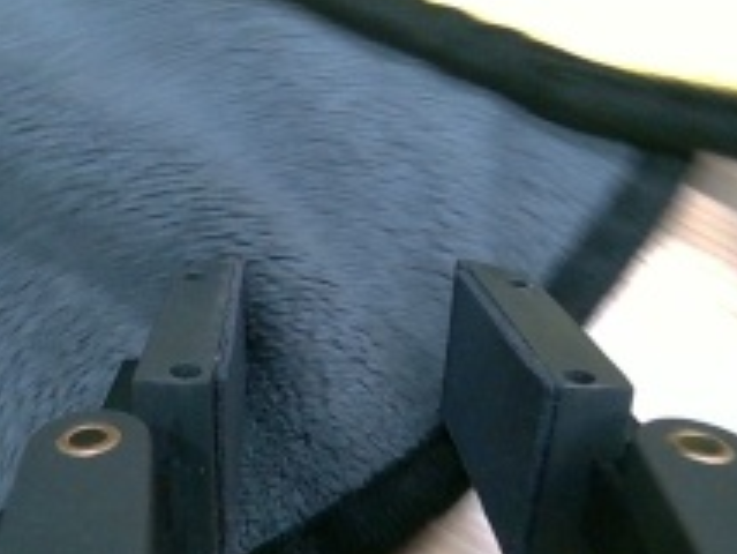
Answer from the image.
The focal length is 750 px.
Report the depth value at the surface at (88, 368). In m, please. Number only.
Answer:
0.117
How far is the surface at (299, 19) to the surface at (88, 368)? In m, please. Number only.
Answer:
0.097
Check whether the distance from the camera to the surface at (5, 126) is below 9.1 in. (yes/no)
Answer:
Yes
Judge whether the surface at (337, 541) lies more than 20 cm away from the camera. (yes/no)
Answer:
No
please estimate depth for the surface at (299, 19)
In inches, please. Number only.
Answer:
6.8
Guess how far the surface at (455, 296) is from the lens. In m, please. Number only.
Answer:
0.107
